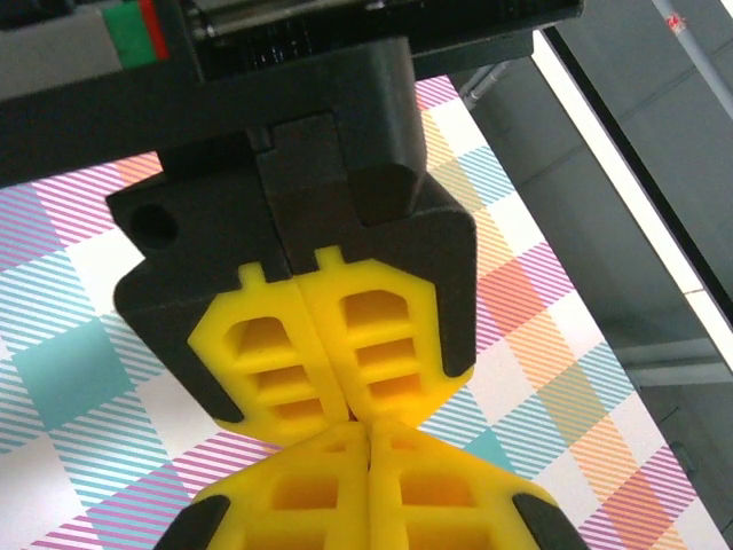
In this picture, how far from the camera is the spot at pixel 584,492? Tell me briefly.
Along the camera's viewing axis, the spot at pixel 584,492 is 24.2 in out.
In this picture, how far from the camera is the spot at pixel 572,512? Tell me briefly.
Along the camera's viewing axis, the spot at pixel 572,512 is 23.6 in out.
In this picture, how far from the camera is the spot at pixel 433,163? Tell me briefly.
Along the camera's viewing axis, the spot at pixel 433,163 is 26.4 in out.
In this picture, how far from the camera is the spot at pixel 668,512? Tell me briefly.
Along the camera's viewing axis, the spot at pixel 668,512 is 25.4 in out.
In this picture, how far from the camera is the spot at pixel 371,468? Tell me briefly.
Along the camera's viewing axis, the spot at pixel 371,468 is 2.8 in out.
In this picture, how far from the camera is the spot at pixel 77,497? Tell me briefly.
Along the camera's viewing axis, the spot at pixel 77,497 is 17.6 in out.
